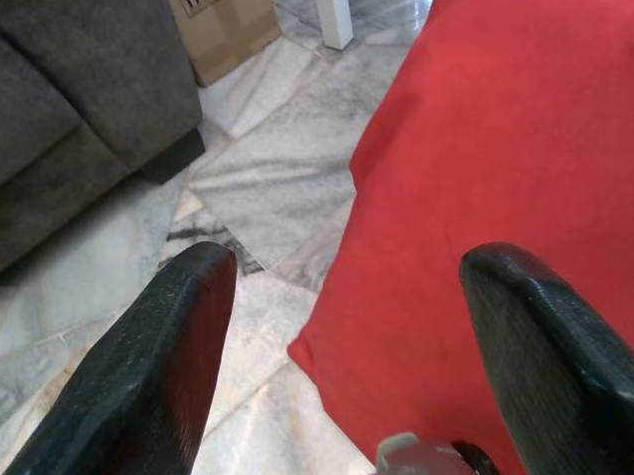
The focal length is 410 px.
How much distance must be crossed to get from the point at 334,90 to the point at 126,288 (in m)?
0.54

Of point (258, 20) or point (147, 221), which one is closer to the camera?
point (147, 221)

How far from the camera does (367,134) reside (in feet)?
0.99

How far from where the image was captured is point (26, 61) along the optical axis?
0.51m

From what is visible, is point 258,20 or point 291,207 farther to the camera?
point 258,20

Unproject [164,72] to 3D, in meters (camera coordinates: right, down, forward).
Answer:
(-0.235, -0.254, 0.623)

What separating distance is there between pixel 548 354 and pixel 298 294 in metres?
0.57

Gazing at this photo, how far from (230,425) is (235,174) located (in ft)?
1.41

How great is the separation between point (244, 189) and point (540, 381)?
0.70 meters

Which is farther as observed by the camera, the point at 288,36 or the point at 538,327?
the point at 288,36

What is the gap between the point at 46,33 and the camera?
1.657 feet

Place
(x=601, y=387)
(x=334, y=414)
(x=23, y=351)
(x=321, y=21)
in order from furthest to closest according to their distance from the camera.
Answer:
(x=321, y=21) > (x=23, y=351) > (x=334, y=414) > (x=601, y=387)

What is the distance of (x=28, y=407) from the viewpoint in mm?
628

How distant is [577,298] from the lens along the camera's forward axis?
0.225ft

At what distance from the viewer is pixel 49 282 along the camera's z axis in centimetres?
74.4

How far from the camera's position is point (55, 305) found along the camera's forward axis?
0.71 metres

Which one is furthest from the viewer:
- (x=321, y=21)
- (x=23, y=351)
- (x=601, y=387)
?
(x=321, y=21)

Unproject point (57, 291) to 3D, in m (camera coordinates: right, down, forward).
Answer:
(-0.466, 0.098, 0.729)

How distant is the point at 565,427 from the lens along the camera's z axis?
2.41 inches

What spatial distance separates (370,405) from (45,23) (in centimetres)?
58.8

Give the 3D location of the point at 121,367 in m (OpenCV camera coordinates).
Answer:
(-0.028, 0.018, 0.057)

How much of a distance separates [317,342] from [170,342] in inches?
16.42

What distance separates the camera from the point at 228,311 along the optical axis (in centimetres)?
9.8
